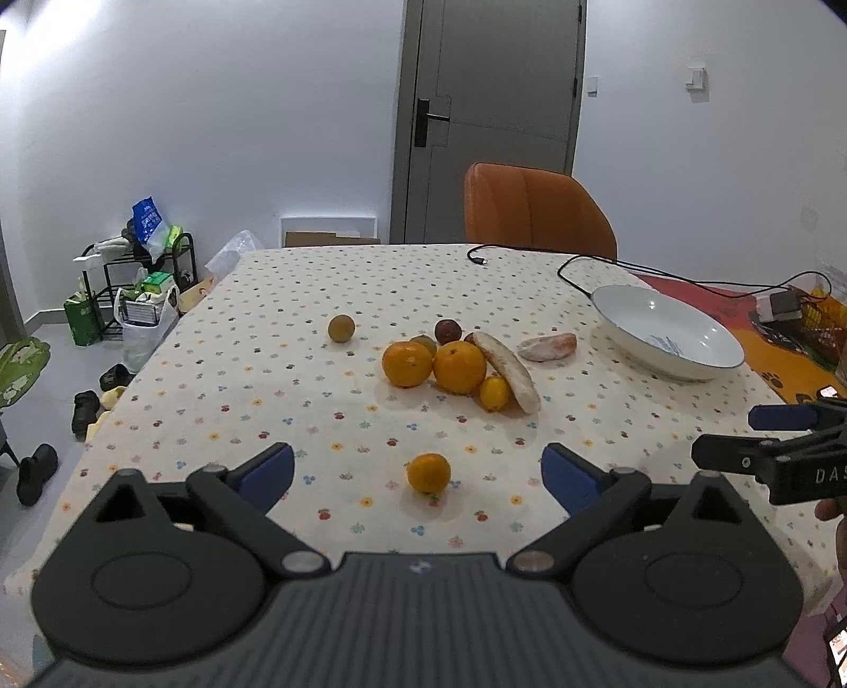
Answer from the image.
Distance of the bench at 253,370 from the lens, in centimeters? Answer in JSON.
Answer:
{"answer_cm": 32.0}
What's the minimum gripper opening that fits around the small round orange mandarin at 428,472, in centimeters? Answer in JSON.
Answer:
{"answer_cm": 2.6}
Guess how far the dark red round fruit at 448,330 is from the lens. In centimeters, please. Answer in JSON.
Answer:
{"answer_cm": 37.5}
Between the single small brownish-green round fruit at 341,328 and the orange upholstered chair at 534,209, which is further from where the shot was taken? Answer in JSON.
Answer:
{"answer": "orange upholstered chair"}
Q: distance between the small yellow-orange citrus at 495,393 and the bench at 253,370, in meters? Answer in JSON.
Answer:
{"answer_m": 0.203}
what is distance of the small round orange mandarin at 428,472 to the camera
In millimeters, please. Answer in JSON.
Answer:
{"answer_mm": 217}
